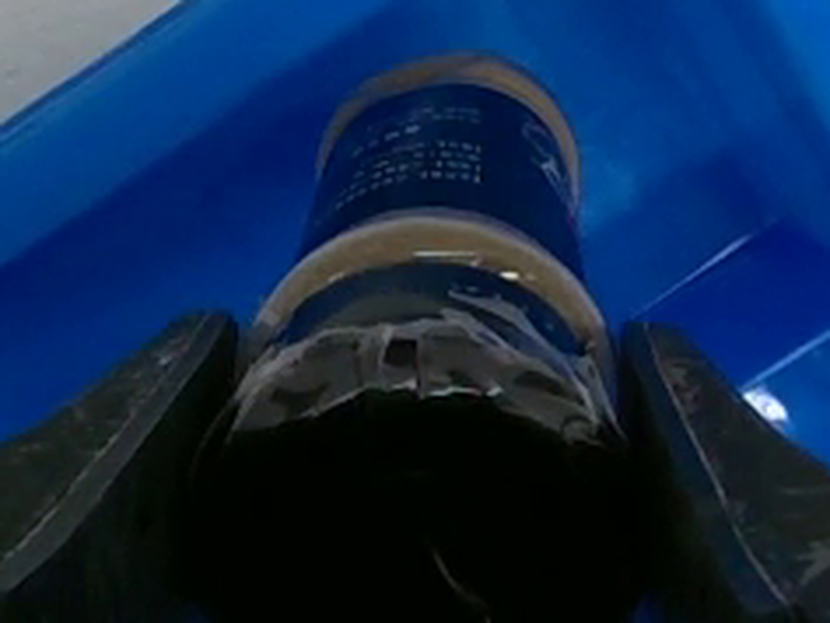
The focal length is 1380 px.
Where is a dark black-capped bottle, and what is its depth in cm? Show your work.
Pixel: (415, 530)
Edges: (210, 441), (607, 371)
Size in pixels = sqrt((607 - 210)^2 + (441 - 371)^2) = 403 px
Real size: about 3.6 cm
Depth = focal length * real size / size in pixels = 1380 * 3.6 / 403 = 12.3 cm
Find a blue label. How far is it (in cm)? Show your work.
Pixel: (446, 145)
Edges: (326, 161), (570, 181)
Size in pixels = sqrt((570 - 326)^2 + (181 - 161)^2) = 245 px
Real size: about 3.1 cm
Depth = focal length * real size / size in pixels = 1380 * 3.1 / 245 = 17.5 cm
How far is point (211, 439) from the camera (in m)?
0.120
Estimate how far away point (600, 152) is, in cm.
26.4
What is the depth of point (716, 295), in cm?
25.5
